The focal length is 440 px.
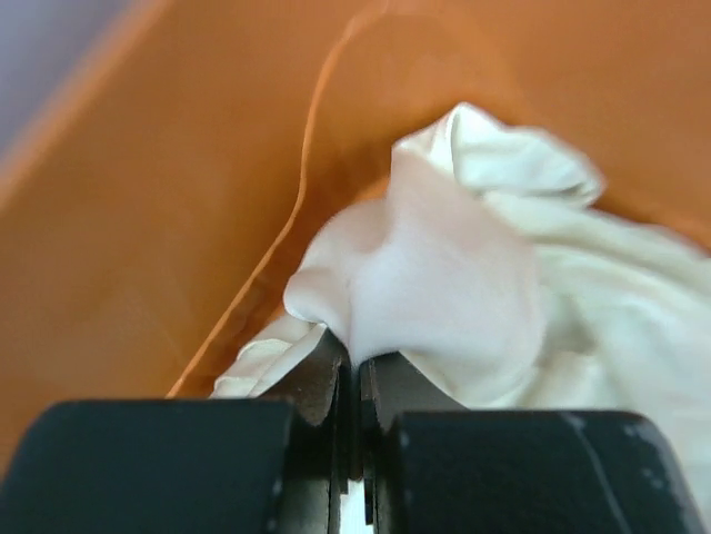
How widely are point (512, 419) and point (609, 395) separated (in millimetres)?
161

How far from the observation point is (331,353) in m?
0.10

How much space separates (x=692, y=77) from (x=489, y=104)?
0.07 meters

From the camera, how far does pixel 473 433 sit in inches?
1.26

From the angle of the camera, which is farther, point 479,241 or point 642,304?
point 642,304

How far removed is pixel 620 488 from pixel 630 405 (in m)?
0.16

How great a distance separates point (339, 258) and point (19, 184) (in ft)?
0.28

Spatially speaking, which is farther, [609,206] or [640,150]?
[609,206]

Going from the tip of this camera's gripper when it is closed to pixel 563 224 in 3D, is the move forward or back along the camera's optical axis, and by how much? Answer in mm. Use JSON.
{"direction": "forward", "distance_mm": 24}

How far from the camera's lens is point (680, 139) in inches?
5.37

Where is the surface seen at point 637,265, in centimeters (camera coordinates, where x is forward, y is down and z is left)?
(16.9, -0.1, -10.8)

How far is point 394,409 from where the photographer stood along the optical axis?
7.1 cm

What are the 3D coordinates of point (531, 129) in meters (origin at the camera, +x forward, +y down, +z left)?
(0.167, -0.054, -0.066)

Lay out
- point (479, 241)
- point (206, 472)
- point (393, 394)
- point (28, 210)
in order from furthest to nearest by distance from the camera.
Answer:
1. point (479, 241)
2. point (28, 210)
3. point (393, 394)
4. point (206, 472)

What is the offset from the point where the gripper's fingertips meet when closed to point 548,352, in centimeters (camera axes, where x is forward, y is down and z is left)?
(2.5, 1.5, -7.7)

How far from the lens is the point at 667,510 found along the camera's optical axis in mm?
29

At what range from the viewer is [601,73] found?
13.3cm

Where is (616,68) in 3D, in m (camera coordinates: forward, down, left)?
(0.128, -0.060, -0.076)

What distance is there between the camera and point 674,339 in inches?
6.39

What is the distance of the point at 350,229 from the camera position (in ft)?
0.47

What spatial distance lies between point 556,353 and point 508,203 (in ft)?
0.21

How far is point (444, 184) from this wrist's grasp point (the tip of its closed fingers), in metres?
0.06

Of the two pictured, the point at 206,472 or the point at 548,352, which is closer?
the point at 206,472

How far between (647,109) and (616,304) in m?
0.07

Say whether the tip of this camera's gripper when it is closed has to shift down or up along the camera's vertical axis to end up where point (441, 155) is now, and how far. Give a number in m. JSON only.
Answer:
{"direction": "up", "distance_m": 0.062}

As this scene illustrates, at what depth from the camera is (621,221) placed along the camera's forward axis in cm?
17.2

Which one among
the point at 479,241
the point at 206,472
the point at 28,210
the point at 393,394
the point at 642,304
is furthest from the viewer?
the point at 642,304
